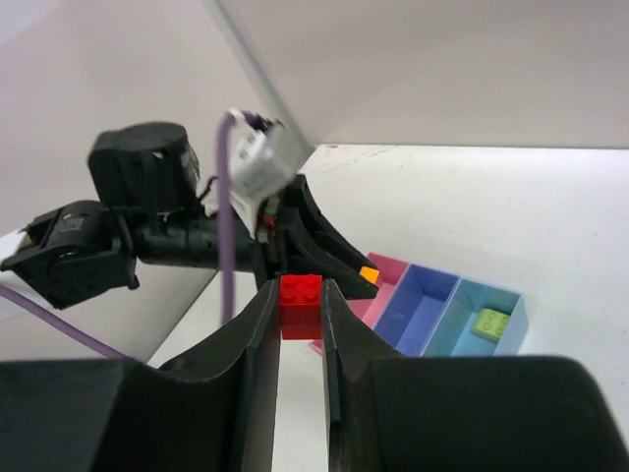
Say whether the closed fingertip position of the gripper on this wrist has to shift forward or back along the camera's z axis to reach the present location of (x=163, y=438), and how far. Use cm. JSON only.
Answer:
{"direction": "back", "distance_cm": 10.4}

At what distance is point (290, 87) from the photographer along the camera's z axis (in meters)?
0.911

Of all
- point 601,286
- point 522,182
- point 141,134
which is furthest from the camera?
point 522,182

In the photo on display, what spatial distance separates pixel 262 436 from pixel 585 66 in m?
0.618

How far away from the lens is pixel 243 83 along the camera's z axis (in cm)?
93.8

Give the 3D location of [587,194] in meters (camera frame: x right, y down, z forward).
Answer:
(0.385, -0.063, 0.546)

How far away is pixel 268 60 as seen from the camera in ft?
2.894

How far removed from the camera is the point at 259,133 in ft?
0.836

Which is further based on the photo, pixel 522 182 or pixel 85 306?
pixel 85 306

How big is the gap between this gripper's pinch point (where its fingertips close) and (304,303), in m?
0.012

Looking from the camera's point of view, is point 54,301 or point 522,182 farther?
point 522,182

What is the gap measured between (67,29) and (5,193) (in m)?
0.304

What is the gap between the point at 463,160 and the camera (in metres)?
0.715

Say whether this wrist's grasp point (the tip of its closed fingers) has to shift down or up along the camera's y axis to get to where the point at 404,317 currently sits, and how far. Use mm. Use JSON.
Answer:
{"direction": "down", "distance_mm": 91}

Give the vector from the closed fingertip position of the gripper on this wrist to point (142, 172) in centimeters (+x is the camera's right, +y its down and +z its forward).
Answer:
(-11.9, -6.7, 12.7)

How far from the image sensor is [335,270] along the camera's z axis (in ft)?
1.070

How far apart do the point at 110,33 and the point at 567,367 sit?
888 mm

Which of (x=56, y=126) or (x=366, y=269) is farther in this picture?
(x=56, y=126)

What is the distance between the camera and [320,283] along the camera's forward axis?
5.68 inches

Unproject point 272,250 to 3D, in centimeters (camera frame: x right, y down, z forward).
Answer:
(-3.3, 0.9, 29.7)

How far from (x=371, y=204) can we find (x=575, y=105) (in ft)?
1.194

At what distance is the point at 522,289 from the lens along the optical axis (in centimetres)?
50.8

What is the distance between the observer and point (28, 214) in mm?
682

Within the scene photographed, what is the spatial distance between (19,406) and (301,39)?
0.844m

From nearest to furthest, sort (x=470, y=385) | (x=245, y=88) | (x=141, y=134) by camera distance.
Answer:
(x=470, y=385) → (x=141, y=134) → (x=245, y=88)

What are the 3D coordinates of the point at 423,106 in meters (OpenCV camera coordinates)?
(0.199, -0.246, 0.722)

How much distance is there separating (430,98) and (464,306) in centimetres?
39.4
